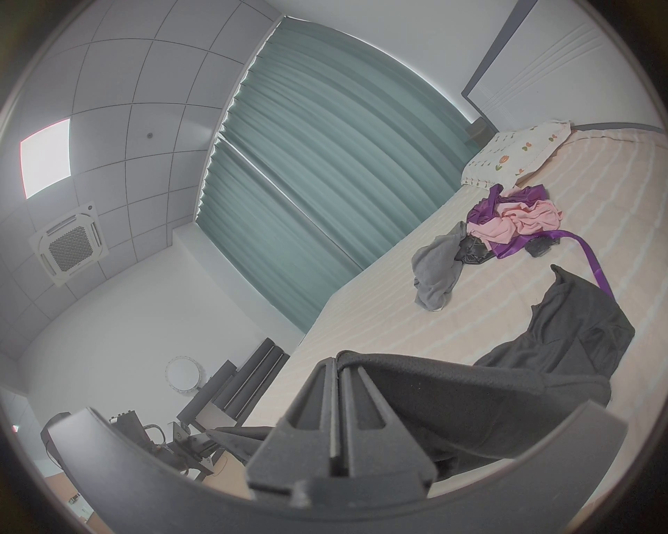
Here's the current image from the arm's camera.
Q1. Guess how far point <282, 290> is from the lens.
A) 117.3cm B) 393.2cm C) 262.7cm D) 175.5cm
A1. C)

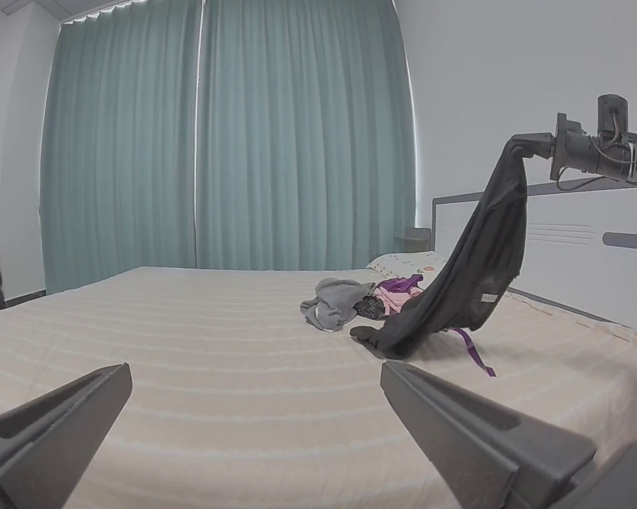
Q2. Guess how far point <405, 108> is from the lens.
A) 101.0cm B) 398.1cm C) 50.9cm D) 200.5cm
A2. D)

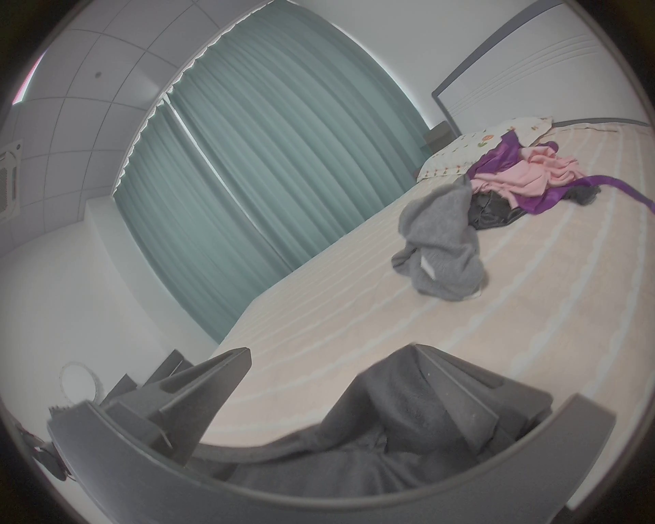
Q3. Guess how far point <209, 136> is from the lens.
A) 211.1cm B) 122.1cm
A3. B)

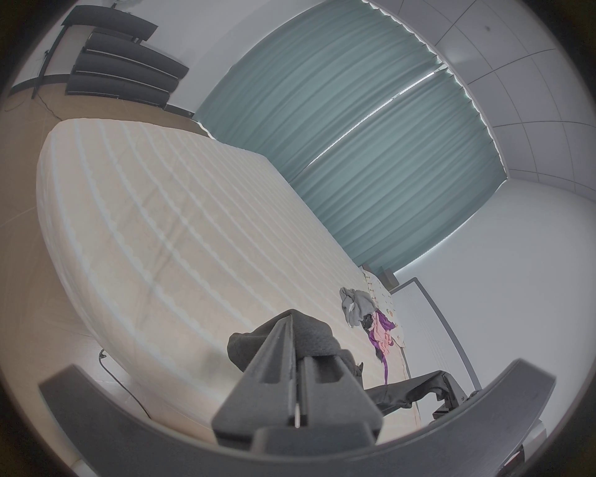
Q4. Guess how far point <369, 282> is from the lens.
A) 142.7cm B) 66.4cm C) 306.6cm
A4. A)

